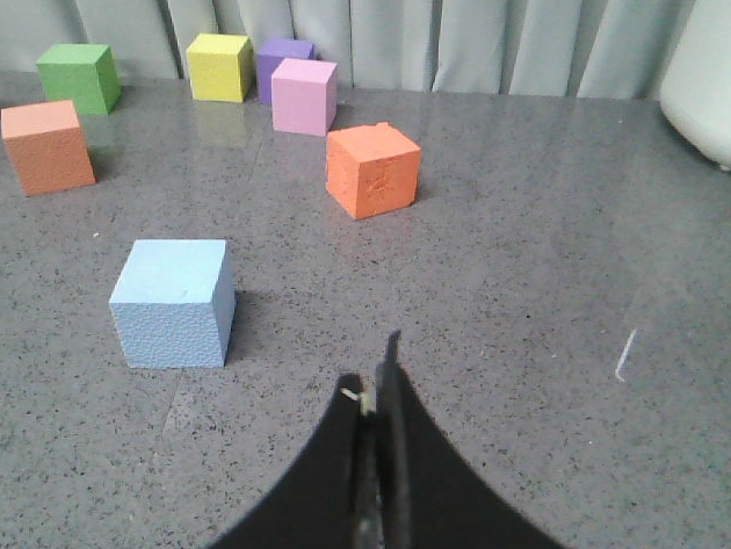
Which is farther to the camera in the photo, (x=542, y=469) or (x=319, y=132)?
(x=319, y=132)

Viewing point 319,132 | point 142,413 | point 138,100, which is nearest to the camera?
point 142,413

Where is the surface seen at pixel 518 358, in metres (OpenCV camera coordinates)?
(0.104, 0.057, 0.394)

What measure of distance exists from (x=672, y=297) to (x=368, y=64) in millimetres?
454

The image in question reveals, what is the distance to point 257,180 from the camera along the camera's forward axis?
21.72 inches

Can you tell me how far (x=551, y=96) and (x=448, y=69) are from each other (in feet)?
0.46

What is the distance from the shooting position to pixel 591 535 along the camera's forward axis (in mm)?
303

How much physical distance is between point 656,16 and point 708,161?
19.1 cm

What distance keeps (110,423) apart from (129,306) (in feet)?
0.23

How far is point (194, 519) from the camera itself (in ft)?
0.99

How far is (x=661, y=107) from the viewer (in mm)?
667

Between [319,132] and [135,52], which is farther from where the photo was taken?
[135,52]

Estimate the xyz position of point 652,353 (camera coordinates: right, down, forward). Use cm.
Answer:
(19.9, 5.5, 40.3)

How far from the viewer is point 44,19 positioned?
688 mm

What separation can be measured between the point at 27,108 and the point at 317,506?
564mm

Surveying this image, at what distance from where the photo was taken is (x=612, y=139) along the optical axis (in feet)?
2.13

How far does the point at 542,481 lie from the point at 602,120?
508 mm

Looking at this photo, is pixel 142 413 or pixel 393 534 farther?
pixel 142 413

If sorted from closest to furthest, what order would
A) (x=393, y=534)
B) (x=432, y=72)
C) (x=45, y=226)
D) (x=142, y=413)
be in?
1. (x=393, y=534)
2. (x=142, y=413)
3. (x=45, y=226)
4. (x=432, y=72)

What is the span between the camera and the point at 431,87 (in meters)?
0.74

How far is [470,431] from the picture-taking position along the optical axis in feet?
1.14

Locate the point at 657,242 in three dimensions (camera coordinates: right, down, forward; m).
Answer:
(0.255, -0.029, 0.503)

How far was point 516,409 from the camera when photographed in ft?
1.19
